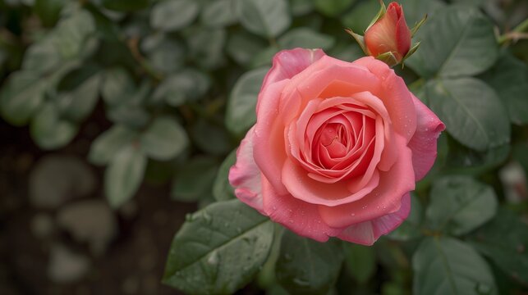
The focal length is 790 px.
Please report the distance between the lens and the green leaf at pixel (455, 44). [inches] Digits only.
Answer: 17.3
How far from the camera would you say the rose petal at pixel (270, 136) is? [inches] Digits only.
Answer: 13.1
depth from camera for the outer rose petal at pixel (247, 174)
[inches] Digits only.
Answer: 13.8
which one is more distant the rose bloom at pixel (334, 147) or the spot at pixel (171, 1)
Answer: spot at pixel (171, 1)
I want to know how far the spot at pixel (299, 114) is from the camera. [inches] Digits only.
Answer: 13.1
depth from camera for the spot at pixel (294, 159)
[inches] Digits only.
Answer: 13.0
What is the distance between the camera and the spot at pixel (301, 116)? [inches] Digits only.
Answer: 12.8
